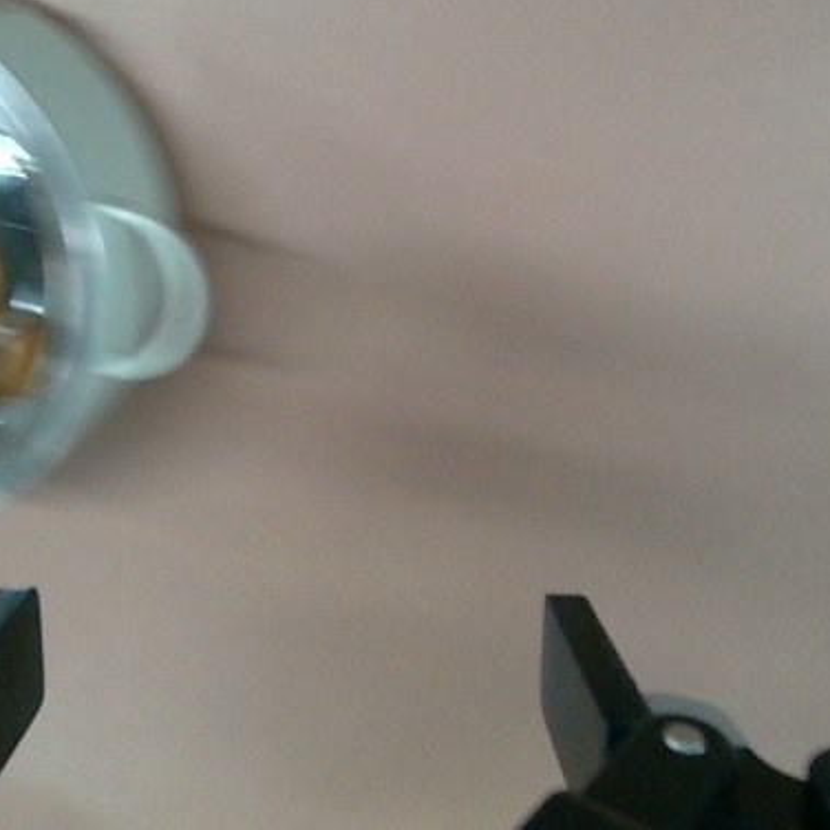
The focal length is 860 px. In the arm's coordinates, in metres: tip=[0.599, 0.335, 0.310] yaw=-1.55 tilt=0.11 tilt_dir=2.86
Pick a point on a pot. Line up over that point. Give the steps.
Pot: at (98, 246)
Spot straight below the gripper: (349, 289)
Offset right in the picture ≈ -0.096 m
Offset up in the picture ≈ 0.043 m
Picture right, in the arm's axes = (cos(yaw), sin(yaw)) = (cos(-1.55), sin(-1.55)) = (0.021, -1.000)
Picture up, in the arm's axes = (-sin(yaw), cos(yaw)) = (1.000, 0.021)
Move = offset right × picture right + offset up × picture up = -0.096 × (0.021, -1.000) + 0.043 × (1.000, 0.021) = (0.041, 0.097) m
Goal = tip + move = (0.599, 0.335) + (0.041, 0.097) = (0.640, 0.432) m
Distance to move = √(0.041² + 0.097²) = 0.105 m
Lined up before the move (within 0.02 m)? 0.105 ≥ 0.02, so no
